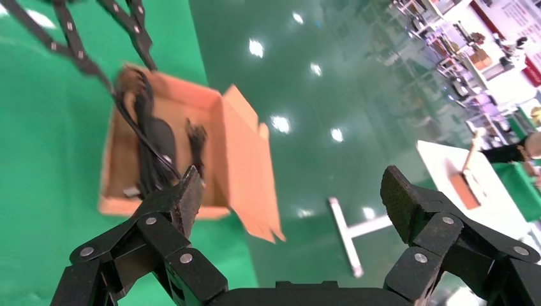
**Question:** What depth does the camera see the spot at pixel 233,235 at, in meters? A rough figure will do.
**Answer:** 0.48 meters.

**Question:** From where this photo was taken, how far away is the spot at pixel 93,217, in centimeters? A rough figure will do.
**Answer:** 37 centimeters.

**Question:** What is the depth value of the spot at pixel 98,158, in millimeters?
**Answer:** 407 millimeters.

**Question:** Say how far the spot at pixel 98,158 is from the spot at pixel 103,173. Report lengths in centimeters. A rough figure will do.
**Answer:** 3 centimeters.

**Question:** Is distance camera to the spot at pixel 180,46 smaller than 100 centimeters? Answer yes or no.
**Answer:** Yes.

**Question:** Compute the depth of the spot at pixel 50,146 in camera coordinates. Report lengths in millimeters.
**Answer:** 377 millimeters.

